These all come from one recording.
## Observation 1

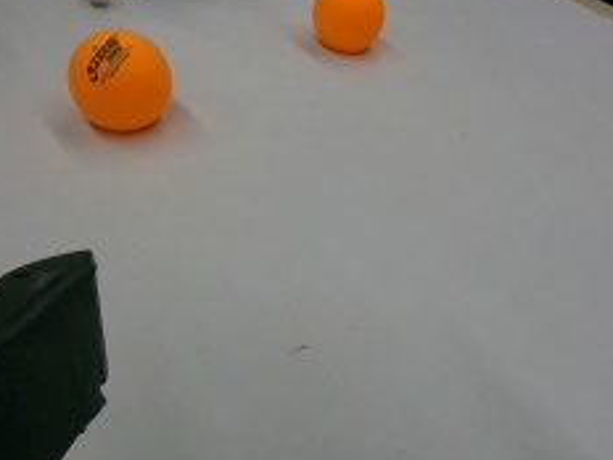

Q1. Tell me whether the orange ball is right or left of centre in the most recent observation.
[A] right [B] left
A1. [B] left

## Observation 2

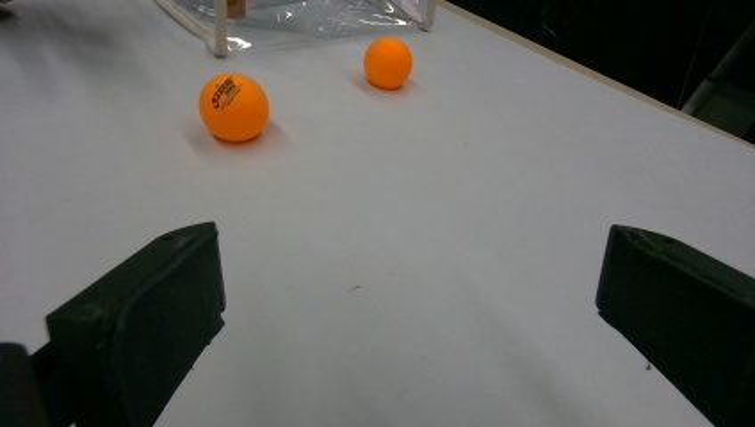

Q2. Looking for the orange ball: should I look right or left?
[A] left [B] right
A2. [A] left

